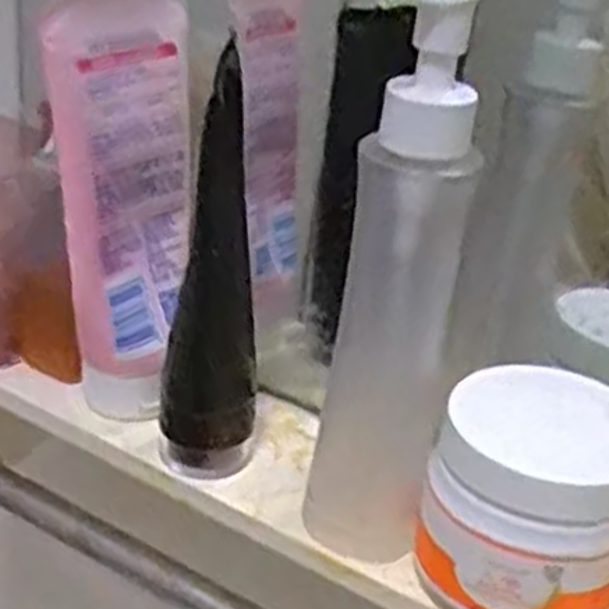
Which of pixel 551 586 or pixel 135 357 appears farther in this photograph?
pixel 135 357

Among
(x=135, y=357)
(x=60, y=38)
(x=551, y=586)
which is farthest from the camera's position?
(x=135, y=357)

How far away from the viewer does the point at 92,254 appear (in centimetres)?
40.1

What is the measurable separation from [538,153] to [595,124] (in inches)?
17.47

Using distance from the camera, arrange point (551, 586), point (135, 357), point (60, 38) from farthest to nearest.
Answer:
point (135, 357), point (60, 38), point (551, 586)

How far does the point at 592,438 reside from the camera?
13.00 inches

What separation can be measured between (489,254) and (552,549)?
575 millimetres

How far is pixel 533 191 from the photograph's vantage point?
85.8cm

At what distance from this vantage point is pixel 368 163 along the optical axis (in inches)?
13.02

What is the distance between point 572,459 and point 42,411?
242 mm

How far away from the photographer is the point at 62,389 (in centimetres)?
46.4

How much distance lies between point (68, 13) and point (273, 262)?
0.170 meters

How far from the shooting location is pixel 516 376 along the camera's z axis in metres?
0.363

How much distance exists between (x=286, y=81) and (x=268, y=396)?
14.1 cm

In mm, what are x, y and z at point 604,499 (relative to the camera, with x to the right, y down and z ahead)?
(93, 61, 319)

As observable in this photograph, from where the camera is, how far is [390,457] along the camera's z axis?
0.392 meters

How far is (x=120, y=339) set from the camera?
1.380ft

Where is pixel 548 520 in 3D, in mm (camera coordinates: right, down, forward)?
(76, 68, 320)

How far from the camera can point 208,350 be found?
39.9 centimetres

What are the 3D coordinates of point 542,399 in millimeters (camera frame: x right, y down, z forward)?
(80, 32, 349)

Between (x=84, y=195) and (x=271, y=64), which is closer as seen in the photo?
(x=84, y=195)

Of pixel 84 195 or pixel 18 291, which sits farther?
pixel 18 291

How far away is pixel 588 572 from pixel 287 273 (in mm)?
234
